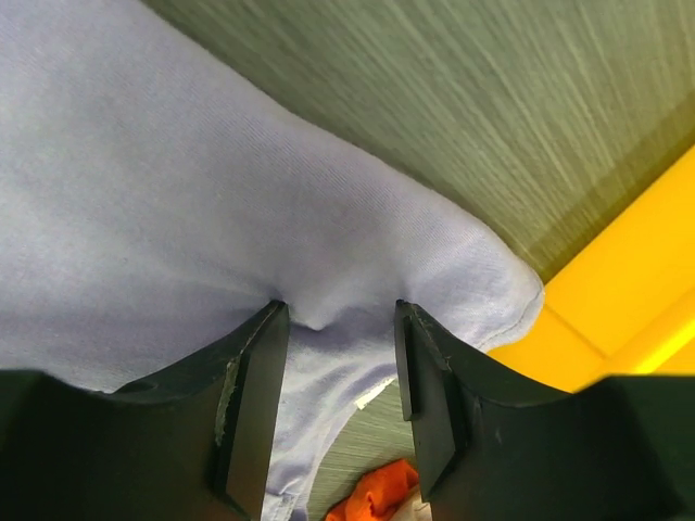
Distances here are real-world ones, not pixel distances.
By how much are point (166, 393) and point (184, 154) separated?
65mm

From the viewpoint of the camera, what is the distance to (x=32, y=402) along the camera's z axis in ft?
0.12

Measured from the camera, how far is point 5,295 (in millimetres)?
110

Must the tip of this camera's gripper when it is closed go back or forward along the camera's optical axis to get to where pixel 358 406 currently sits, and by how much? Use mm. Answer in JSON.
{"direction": "forward", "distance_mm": 52}

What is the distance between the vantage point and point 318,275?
143 millimetres

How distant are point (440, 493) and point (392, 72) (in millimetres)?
108

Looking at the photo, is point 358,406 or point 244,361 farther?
point 358,406

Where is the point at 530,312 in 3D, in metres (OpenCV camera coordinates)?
(0.082, 0.023, 0.191)

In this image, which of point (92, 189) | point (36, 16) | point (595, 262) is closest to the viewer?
point (36, 16)

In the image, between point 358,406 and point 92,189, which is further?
point 358,406

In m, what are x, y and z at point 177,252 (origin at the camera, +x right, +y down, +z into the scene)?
(-0.049, -0.002, 0.122)

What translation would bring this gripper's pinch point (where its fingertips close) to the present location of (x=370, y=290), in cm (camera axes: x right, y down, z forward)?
(1.1, -0.7, 0.5)

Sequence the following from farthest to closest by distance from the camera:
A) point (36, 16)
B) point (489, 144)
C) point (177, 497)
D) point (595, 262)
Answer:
point (595, 262) > point (489, 144) > point (36, 16) > point (177, 497)

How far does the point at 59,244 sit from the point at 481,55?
0.432 ft

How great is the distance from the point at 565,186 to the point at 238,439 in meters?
0.16

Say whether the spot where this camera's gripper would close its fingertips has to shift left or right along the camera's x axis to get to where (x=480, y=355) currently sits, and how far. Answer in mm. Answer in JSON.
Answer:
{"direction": "right", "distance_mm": 32}

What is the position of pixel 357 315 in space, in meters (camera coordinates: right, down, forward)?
(0.003, 0.021, 0.158)

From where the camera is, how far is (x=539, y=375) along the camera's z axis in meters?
0.19

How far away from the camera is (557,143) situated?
0.542ft

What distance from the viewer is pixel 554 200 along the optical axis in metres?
0.18

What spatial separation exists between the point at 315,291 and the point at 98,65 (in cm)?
8.8

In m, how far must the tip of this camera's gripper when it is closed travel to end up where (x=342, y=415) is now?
0.07

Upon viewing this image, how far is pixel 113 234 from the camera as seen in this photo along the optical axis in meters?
0.11

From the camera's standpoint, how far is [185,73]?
99 mm

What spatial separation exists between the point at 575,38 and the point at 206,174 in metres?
0.13

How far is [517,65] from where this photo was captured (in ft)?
0.45

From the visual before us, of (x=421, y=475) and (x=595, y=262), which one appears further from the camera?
(x=595, y=262)
